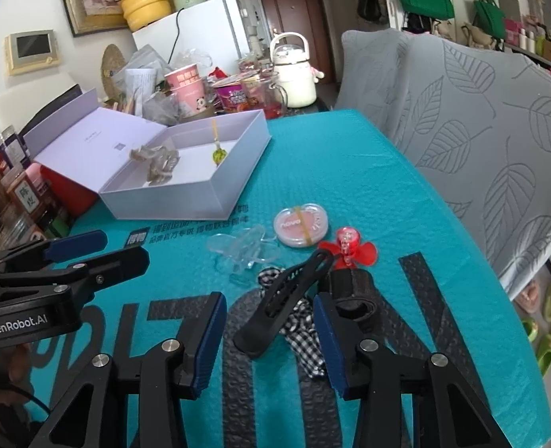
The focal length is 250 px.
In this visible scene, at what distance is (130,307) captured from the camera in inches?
8.60

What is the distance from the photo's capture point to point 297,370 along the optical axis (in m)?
0.154

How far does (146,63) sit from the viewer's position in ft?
1.800

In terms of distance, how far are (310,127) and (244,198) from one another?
0.208 metres

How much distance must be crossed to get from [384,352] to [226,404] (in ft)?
0.442

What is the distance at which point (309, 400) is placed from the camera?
13.5 centimetres

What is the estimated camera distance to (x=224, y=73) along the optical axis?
0.766 meters

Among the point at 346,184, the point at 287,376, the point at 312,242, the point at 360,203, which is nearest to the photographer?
the point at 287,376

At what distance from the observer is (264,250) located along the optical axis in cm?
24.3

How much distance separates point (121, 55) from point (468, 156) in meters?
1.083

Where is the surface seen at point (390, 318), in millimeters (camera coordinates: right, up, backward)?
(90, -73, -165)

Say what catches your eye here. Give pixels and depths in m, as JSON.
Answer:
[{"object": "dark folded strap", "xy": [354, 287], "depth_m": 0.153}, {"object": "red toy fan", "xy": [349, 250], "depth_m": 0.195}, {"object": "round pink compact", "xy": [301, 225], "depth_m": 0.242}, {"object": "gingham bow", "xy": [307, 347], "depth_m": 0.148}, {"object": "black hair clip", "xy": [286, 300], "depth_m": 0.160}]

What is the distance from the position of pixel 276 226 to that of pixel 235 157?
0.117m

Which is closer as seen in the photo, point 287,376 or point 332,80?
point 287,376

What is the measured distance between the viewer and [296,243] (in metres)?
0.233

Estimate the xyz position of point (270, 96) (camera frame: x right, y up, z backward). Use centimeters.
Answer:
(-0.9, 26.9, -46.6)

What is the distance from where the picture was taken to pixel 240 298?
208 millimetres

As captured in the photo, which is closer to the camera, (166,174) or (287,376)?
(287,376)
